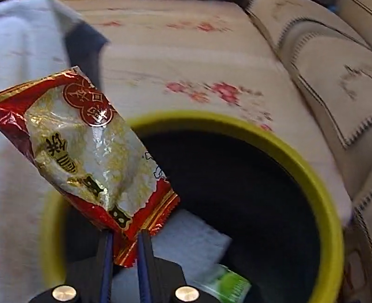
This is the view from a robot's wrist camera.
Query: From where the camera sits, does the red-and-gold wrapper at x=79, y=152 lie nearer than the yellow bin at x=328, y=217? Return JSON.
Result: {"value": true}
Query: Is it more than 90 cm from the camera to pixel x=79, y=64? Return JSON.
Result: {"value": false}
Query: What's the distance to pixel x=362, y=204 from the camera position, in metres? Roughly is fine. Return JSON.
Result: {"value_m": 0.72}
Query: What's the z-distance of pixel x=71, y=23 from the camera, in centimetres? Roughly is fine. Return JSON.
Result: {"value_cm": 38}
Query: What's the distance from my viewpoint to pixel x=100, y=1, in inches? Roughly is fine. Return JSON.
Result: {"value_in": 77}
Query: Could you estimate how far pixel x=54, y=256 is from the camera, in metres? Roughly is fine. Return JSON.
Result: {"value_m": 0.16}
